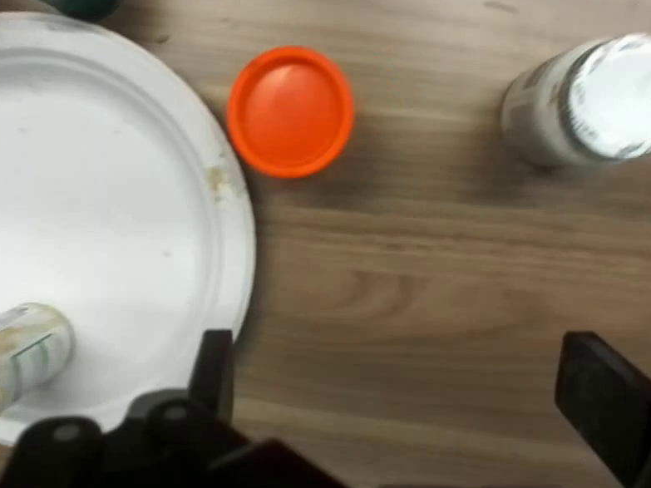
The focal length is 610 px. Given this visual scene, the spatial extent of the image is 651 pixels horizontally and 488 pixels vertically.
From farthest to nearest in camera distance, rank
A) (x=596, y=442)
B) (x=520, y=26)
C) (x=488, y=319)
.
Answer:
(x=488, y=319) > (x=520, y=26) > (x=596, y=442)

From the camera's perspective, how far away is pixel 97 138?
0.302 m

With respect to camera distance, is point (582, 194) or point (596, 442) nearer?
point (596, 442)

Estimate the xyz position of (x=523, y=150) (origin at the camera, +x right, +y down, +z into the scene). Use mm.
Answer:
(86, -41, 276)

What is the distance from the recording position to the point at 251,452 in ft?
0.307

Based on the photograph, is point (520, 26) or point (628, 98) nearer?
point (628, 98)

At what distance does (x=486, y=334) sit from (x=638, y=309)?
0.072 metres

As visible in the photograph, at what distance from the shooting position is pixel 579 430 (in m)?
0.152

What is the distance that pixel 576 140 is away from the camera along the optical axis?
219mm

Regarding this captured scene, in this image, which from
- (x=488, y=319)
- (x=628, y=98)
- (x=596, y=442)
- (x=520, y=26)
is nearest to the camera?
(x=596, y=442)

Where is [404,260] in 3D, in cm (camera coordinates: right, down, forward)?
(3.9, 0.9, 30.7)

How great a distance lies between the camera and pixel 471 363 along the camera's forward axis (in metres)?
0.314

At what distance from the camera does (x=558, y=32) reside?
0.288 m

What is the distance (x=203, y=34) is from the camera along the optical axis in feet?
0.968

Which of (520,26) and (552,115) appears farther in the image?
(520,26)

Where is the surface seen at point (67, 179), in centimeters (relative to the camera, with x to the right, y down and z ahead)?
(-13.3, -3.3, 30.7)

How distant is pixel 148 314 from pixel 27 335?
6.0 cm

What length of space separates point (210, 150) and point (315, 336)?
109mm

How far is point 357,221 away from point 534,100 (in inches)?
3.96

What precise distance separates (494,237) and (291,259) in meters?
0.100

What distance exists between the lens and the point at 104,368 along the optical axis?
32.0 cm

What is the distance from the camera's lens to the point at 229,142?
0.299 meters

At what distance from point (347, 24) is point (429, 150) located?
0.232 feet
